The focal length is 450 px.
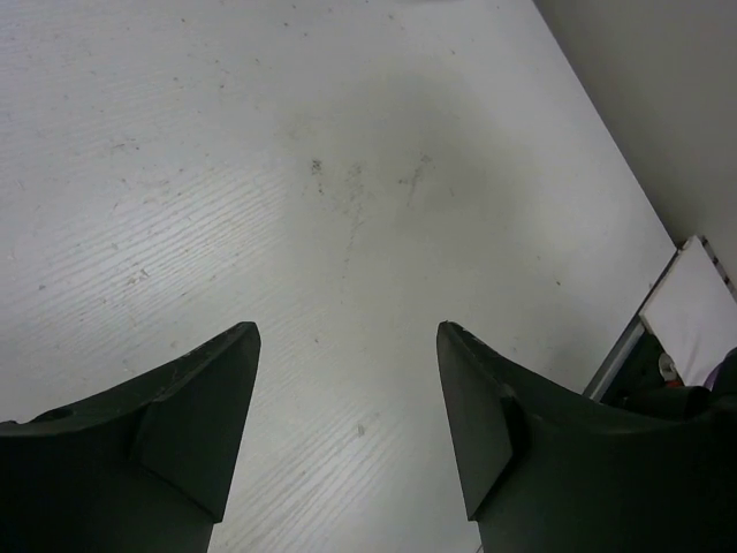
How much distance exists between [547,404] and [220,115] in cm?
26.2

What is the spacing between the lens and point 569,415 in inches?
2.73

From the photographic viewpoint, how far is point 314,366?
268 millimetres

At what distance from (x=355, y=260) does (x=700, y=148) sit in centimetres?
46.4

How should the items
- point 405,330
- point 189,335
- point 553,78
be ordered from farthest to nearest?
point 553,78 → point 405,330 → point 189,335

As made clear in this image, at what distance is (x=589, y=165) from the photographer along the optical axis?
478mm

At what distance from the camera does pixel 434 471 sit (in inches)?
11.49

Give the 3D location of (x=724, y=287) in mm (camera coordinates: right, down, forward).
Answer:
(456, 6, 554)

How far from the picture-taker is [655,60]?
0.49 meters

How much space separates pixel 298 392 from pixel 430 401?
9.5 centimetres

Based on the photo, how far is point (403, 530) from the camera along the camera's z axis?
0.27m

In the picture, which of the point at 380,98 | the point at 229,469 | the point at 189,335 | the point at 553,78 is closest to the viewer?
the point at 229,469

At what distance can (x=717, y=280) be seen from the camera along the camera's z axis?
550 mm

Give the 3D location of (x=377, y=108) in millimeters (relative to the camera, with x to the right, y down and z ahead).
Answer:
(13, -133, 343)

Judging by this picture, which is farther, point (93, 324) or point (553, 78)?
point (553, 78)

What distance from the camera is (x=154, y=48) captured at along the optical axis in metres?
0.26

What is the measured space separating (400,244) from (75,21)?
0.23m

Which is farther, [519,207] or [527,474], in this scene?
[519,207]

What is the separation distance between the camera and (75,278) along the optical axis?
216 mm

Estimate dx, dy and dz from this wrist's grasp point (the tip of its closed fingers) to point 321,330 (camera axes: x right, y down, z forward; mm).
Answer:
(-19, 12, 126)

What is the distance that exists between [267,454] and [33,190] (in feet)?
0.58

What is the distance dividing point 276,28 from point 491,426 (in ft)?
1.04

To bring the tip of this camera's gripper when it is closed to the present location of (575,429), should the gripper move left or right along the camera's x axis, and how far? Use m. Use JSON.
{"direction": "right", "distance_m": 0.032}

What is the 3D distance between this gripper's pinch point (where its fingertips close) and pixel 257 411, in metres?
0.12

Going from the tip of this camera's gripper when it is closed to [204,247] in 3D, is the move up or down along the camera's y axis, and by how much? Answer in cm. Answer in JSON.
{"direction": "up", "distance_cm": 3.7}

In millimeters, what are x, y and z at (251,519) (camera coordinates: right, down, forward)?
(-56, 122, 230)

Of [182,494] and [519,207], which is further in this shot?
[519,207]
